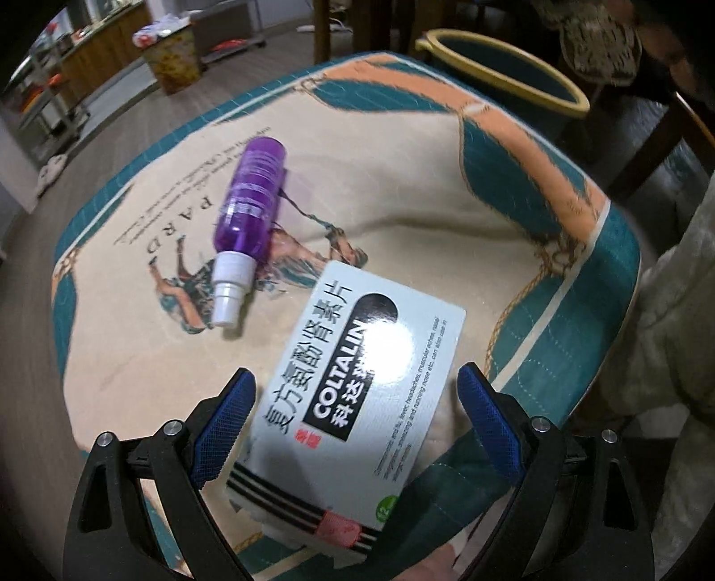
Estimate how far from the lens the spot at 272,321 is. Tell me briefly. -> The spot at 272,321 sits about 14.1 centimetres away.
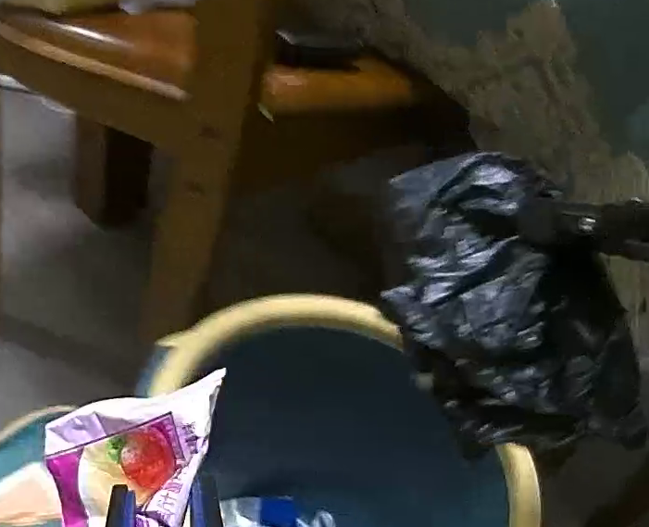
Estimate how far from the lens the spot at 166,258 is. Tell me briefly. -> The spot at 166,258 sits about 39.7 centimetres away.
